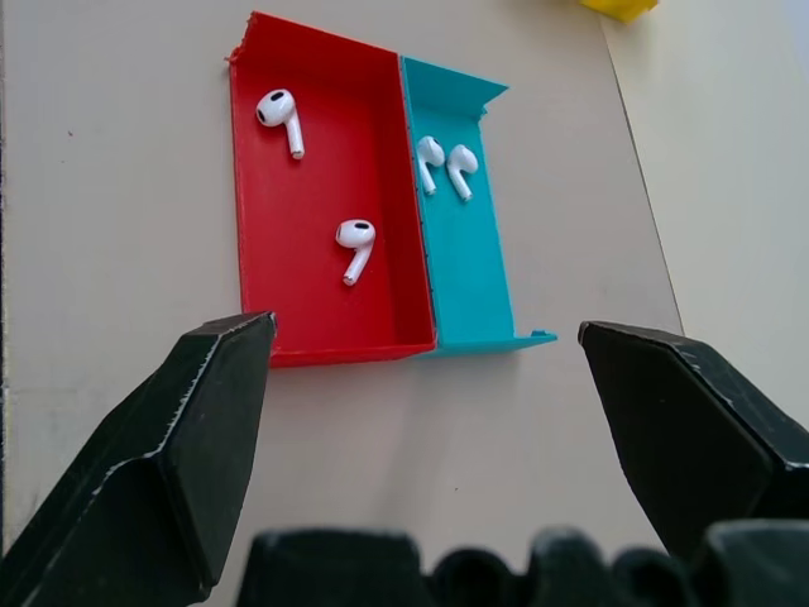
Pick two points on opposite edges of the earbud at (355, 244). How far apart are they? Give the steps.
True size: about 2.9 cm
Opposite edges: (355, 219), (355, 282)
Size in pixels = 282 - 219 = 63 px
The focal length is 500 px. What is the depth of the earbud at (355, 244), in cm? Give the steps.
Distance from the camera = focal length * true size / size in pixels = 500 * 2.9 / 63 = 23.0 cm
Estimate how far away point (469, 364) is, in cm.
25.1
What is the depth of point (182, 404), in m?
0.063
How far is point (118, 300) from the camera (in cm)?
18.3
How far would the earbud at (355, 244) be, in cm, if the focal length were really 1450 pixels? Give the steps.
Distance from the camera = focal length * true size / size in pixels = 1450 * 2.9 / 63 = 66.7 cm
